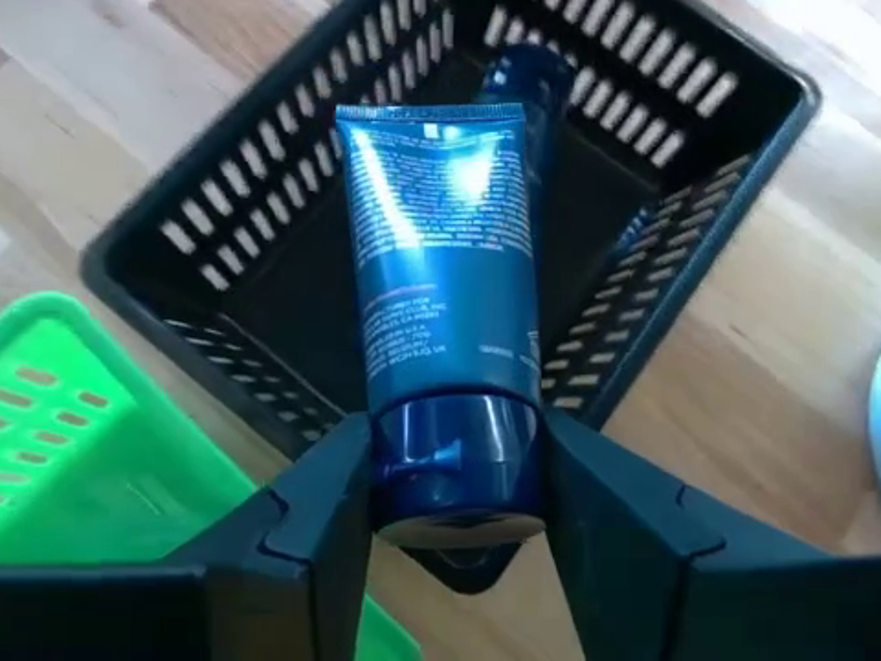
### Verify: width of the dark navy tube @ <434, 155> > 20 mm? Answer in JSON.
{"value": true}

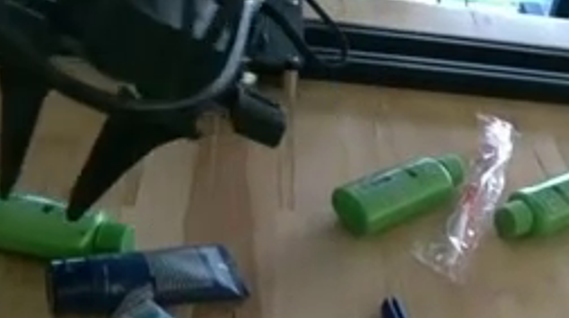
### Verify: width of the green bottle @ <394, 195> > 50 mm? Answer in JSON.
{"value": false}

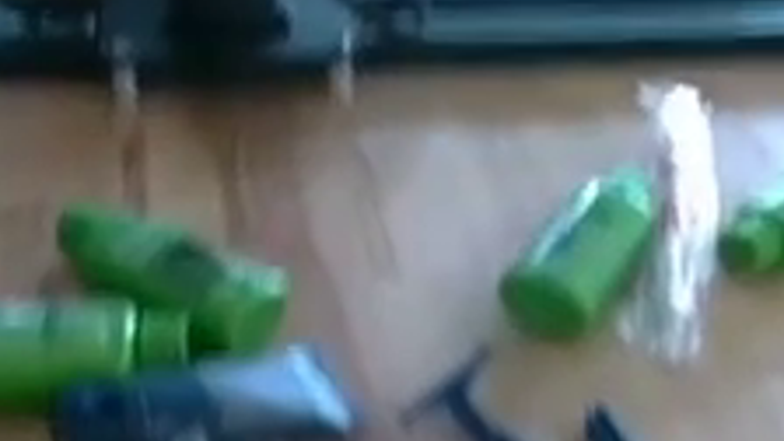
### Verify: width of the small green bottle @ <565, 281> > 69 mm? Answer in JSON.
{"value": false}

